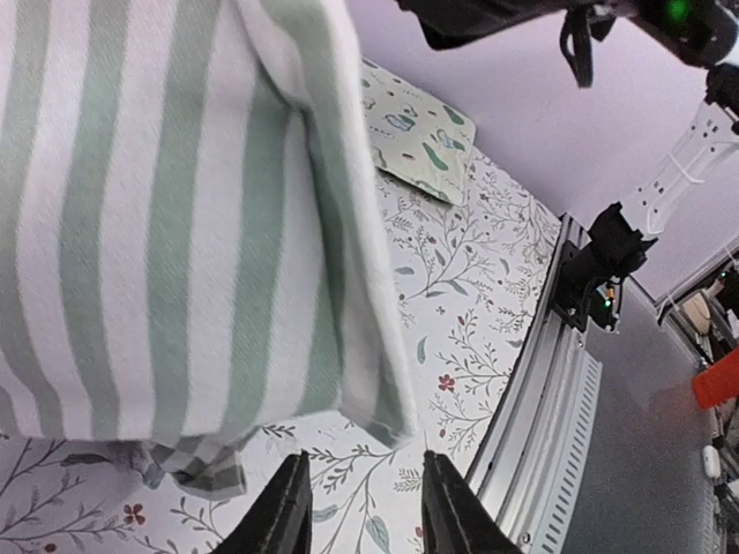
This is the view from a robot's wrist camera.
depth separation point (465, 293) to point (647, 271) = 237 millimetres
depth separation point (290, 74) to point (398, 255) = 356 millimetres
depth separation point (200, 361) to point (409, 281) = 325 millimetres
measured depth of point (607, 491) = 336 millimetres
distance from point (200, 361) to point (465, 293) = 380 millimetres
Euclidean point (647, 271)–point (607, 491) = 509 millimetres
